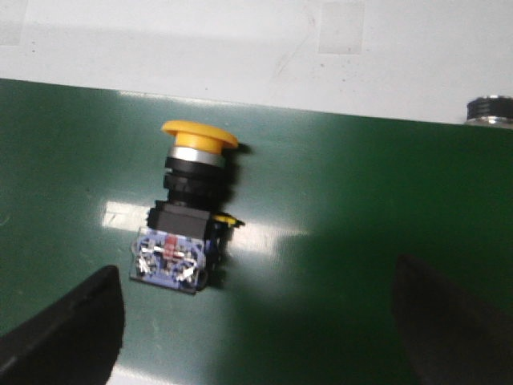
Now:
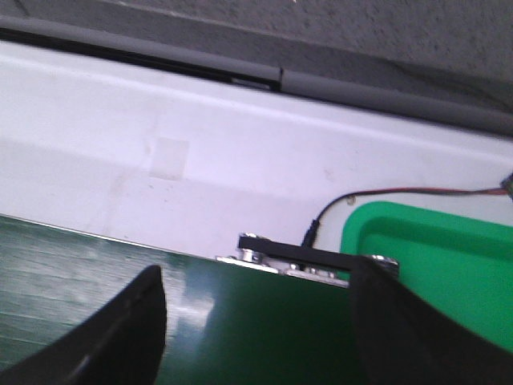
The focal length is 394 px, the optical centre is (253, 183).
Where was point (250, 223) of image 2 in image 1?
[464, 94]
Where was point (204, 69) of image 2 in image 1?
out of view
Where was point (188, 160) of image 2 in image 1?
[365, 27]
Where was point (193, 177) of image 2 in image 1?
[375, 47]
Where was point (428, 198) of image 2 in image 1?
out of view
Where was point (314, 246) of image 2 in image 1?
out of view
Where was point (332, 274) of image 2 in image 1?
out of view
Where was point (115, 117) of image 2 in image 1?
out of view
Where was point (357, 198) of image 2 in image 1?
out of view
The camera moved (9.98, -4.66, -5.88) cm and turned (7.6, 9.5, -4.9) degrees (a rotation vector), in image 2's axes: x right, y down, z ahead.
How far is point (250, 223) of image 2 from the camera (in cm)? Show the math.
Match in image 1: (464, 94)
Lens distortion: small
Without the rotation = (464, 94) rotated by (-7.6, -9.5, 4.9) degrees = (387, 166)
Shift in x = 387 - 250 = 137 px
Pixels from centre = 387 - 253 = 134 px
Depth = (focal length * move right - pixels from centre * move ahead) / shift = (394 * 9.98 - 134 * (-5.88)) / 137 = (3932.12 - (-787.92)) / 137 = 4720.04 / 137 = 34.5 cm
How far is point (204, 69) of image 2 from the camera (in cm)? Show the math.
Match in image 1: out of view, so can't triangulate
Depth by eye: about 39.6 cm
